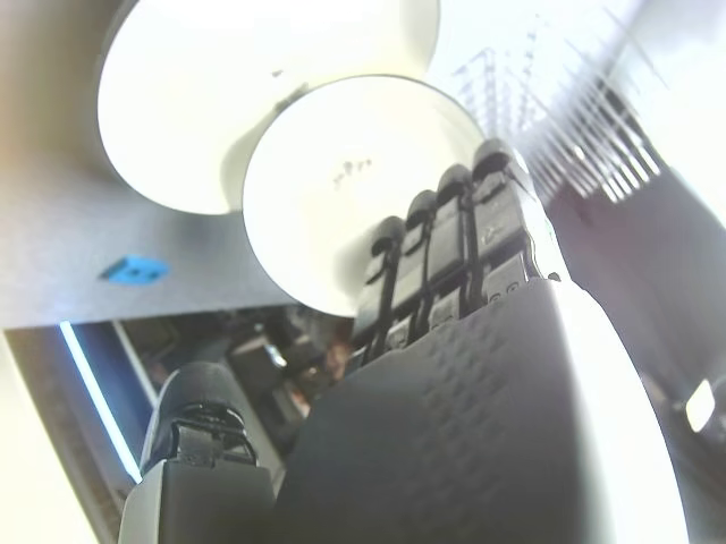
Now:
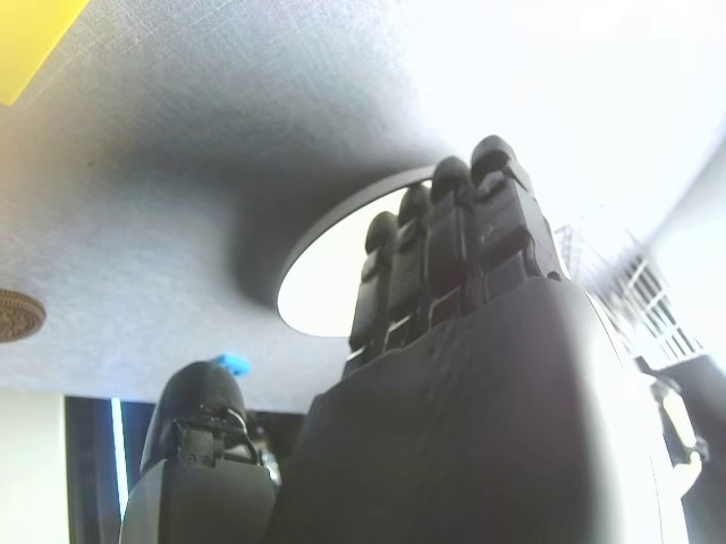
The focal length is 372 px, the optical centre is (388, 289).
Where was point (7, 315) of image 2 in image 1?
out of view
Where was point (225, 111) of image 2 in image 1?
out of view
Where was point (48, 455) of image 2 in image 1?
[7, 391]
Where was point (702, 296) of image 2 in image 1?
[675, 104]
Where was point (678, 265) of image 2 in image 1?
[650, 71]
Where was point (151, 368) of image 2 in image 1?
[40, 285]
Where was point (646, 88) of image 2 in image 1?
out of view
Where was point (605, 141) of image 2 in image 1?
out of view
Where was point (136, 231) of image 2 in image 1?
out of view
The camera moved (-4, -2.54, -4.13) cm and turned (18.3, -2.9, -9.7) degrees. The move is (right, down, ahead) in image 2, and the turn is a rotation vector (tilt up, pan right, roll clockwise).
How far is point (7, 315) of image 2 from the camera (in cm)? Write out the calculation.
Match in image 1: out of view, so can't triangulate
Estimated depth ≈ 18.0 cm
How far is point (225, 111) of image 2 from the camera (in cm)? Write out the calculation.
Match in image 1: out of view, so can't triangulate
Estimated depth ≈ 14.7 cm
